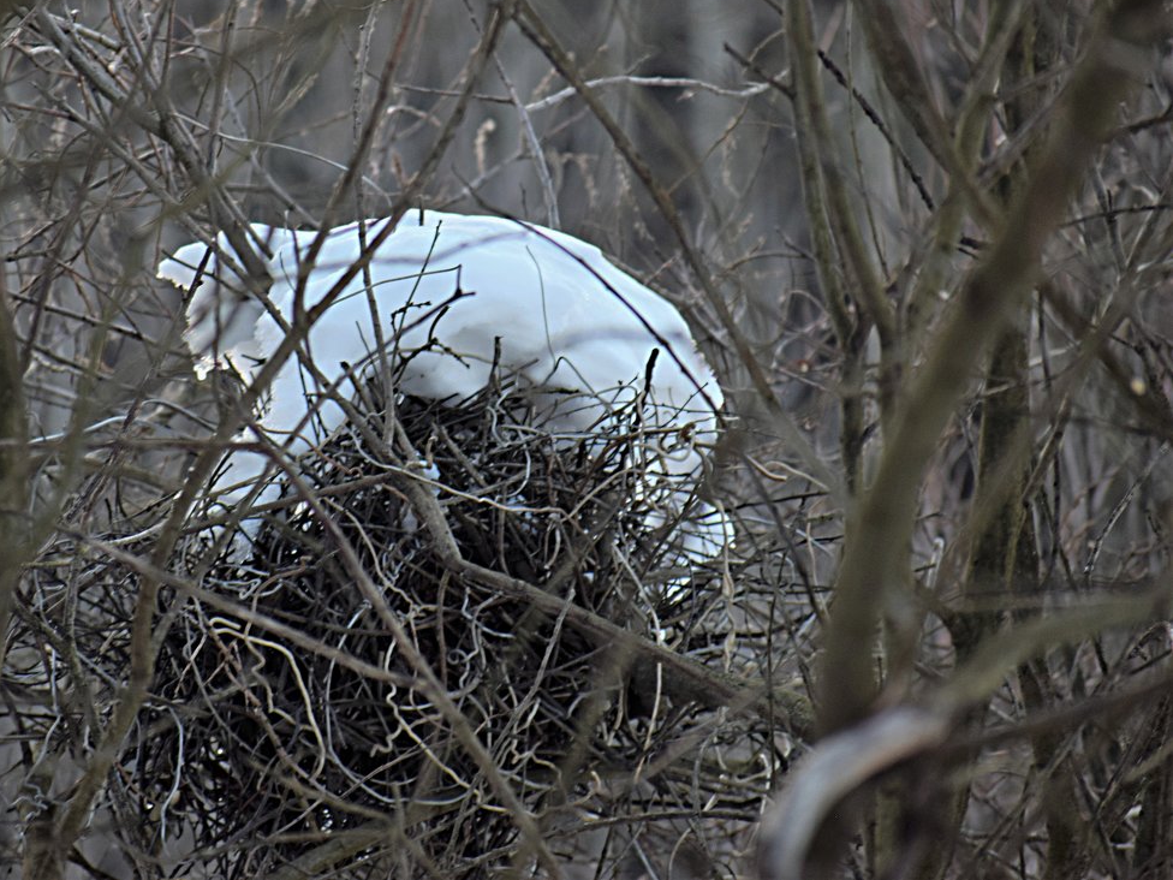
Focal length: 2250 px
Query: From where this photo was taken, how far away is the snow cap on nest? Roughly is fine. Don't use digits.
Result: one hundred fifty-two centimetres
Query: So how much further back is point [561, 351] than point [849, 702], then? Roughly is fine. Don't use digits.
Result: fifty-eight centimetres
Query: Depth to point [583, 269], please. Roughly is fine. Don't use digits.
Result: one hundred fifty-eight centimetres
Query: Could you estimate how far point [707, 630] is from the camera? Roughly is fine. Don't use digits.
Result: one hundred fifty-five centimetres
